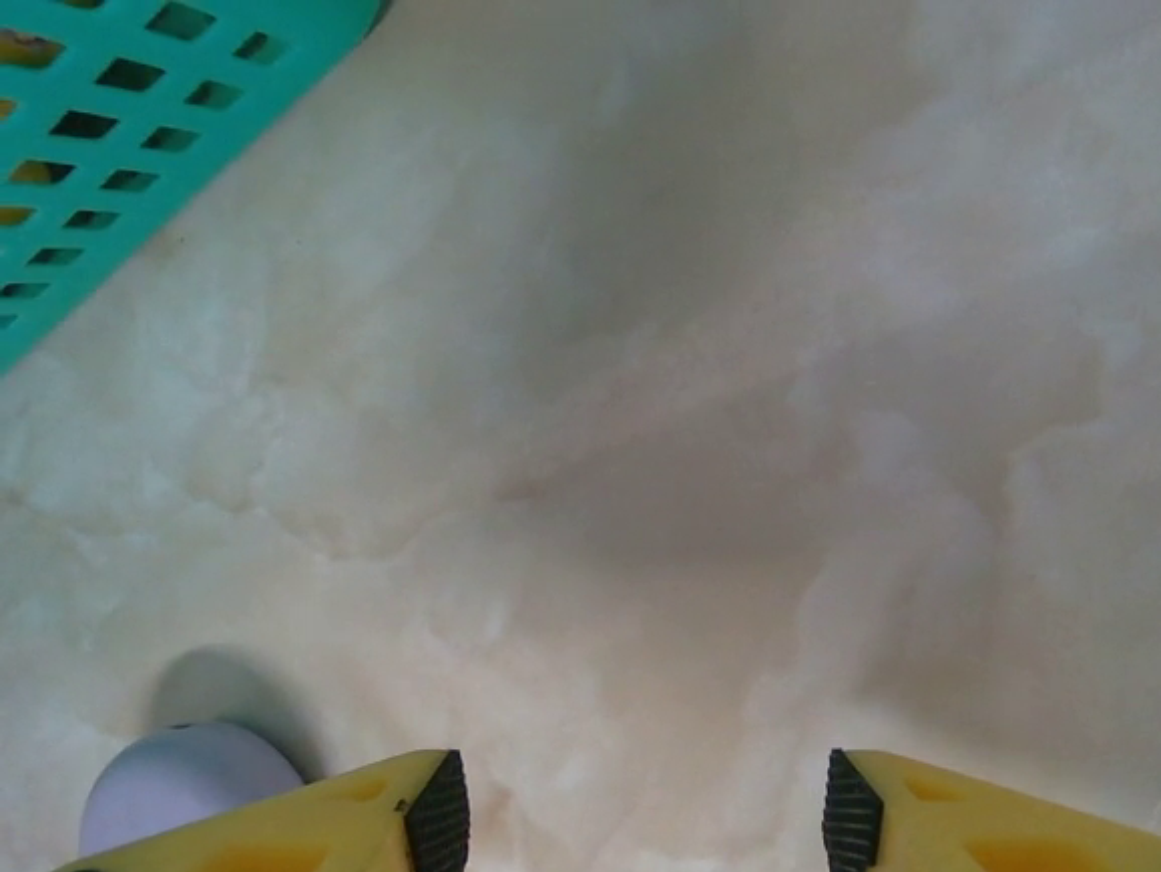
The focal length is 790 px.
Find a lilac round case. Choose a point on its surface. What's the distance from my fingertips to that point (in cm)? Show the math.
Where the fingertips would meet: at (648, 789), depth ~ 9.3 cm
Lilac round case: at (185, 788), depth ~ 12.9 cm
Forward = object depth - fingertip depth = 12.9 - 9.3 = 3.6 cm
Right of the fingertips ~ -7.6 cm
Down from the fingertips ~ 1.4 cm
Distance = sqrt(forward**2 + right**2 + down**2) = sqrt(3.6**2 + (-7.6)**2 + 1.4**2) = 8.5 cm
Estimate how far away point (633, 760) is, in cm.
11.9
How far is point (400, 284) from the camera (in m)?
0.127
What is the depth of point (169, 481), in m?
0.151
